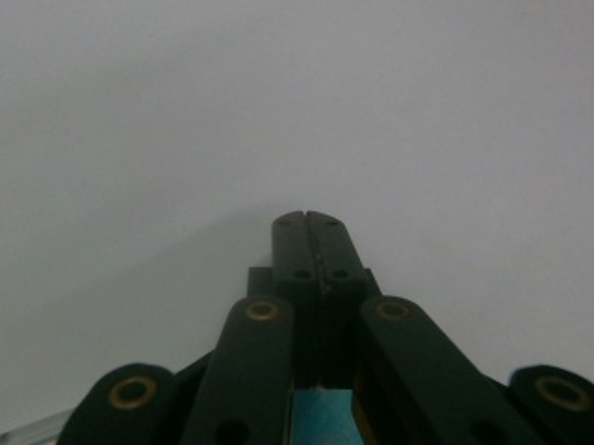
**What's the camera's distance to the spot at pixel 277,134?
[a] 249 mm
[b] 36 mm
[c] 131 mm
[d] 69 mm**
[c] 131 mm

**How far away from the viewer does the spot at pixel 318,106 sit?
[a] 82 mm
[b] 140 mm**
[b] 140 mm

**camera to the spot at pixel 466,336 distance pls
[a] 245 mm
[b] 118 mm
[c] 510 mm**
[b] 118 mm

